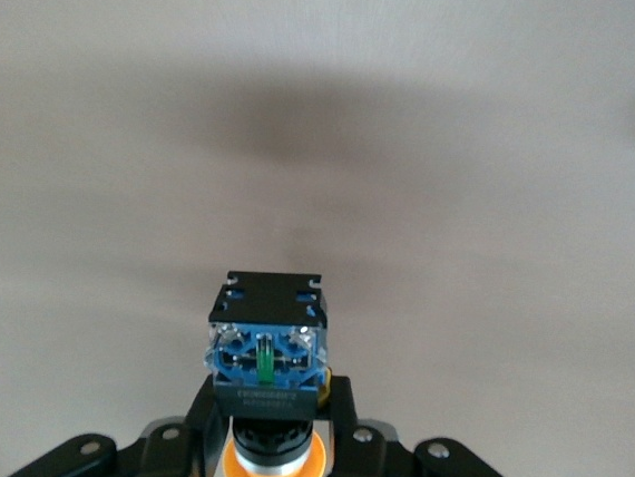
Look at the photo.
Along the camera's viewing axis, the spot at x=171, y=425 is 12.0 cm out.
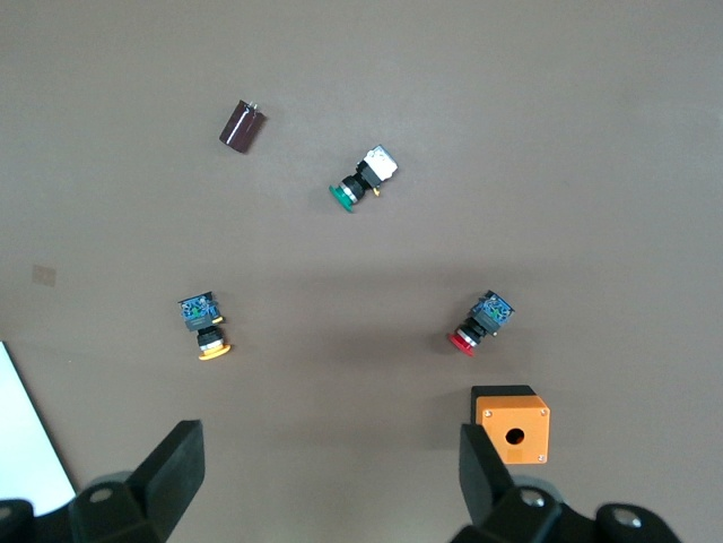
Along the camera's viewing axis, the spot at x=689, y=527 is 58.5 cm out.
